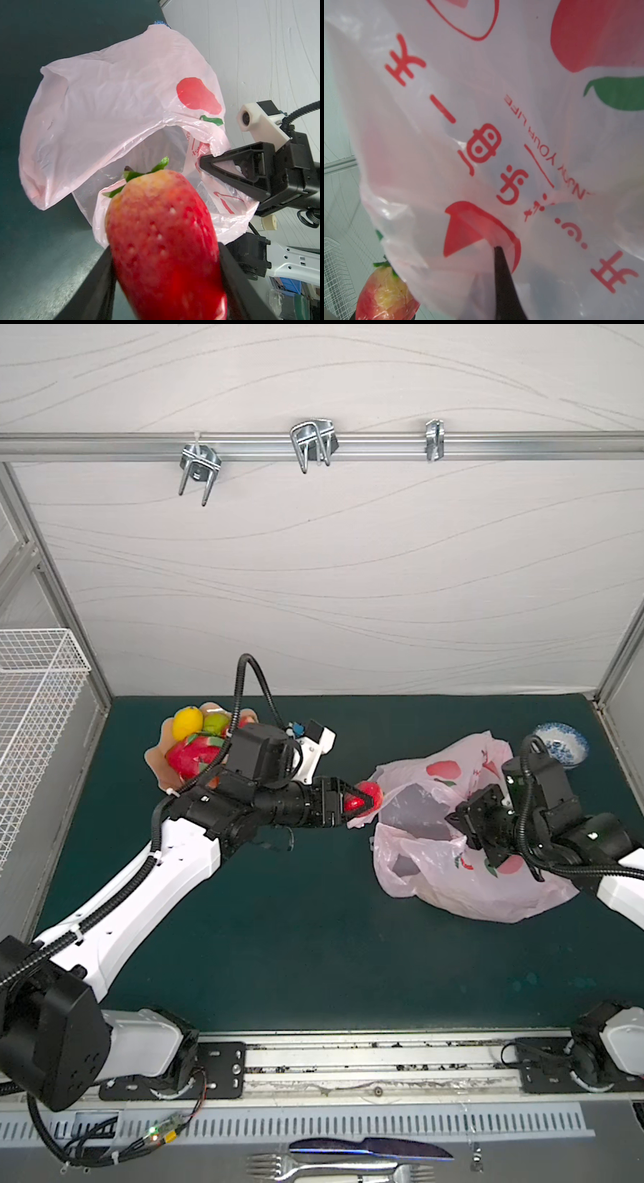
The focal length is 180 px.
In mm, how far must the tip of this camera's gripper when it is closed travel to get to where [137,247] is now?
25

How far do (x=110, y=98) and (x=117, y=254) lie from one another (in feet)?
0.465

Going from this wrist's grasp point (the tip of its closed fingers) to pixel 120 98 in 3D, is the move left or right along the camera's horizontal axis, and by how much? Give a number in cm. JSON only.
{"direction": "left", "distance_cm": 4.0}

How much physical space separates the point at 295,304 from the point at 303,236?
0.221m

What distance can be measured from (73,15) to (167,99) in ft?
1.122

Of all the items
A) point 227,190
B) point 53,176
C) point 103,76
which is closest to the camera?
point 53,176

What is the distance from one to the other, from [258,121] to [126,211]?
0.241 m

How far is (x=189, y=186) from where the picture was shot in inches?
3.63

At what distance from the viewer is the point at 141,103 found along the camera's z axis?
17.8 cm

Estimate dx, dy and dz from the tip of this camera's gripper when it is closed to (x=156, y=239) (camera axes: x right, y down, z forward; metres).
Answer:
(-0.002, -0.018, -0.019)

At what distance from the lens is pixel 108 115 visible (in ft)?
0.582

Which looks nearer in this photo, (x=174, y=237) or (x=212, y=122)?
(x=174, y=237)

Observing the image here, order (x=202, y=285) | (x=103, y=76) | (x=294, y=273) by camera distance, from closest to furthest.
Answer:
(x=202, y=285), (x=103, y=76), (x=294, y=273)

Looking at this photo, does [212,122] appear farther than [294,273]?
No

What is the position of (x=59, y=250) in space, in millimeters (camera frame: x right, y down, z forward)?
(-146, 122, 265)

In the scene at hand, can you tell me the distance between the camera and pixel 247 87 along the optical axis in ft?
1.890

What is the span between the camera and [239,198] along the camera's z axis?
0.685ft

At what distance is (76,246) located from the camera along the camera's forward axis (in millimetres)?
281

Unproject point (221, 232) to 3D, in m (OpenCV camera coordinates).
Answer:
(0.069, 0.075, 0.201)

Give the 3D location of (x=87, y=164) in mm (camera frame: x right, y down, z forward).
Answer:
(-66, 4, 166)

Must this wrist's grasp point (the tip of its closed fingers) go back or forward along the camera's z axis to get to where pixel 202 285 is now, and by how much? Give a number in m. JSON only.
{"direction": "back", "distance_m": 0.022}

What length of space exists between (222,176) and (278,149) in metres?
0.080

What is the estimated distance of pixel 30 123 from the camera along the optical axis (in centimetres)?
18.0

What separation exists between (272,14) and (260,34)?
0.154 ft

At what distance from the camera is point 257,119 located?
25.2cm

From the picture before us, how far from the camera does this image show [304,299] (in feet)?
2.104

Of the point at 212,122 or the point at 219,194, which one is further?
the point at 219,194
